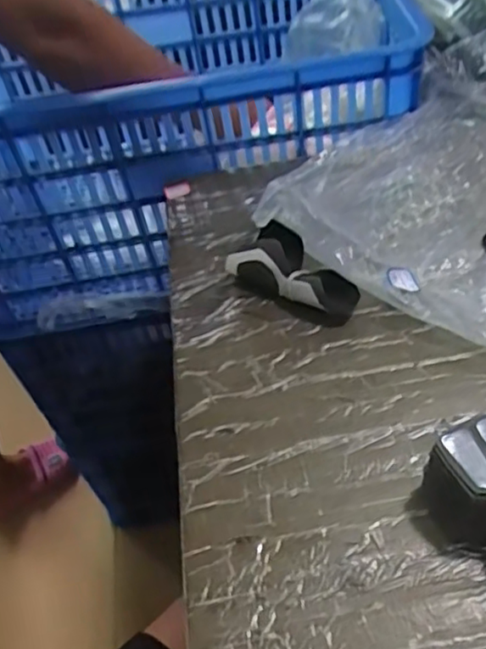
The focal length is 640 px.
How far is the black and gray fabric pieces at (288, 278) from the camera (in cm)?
56.7
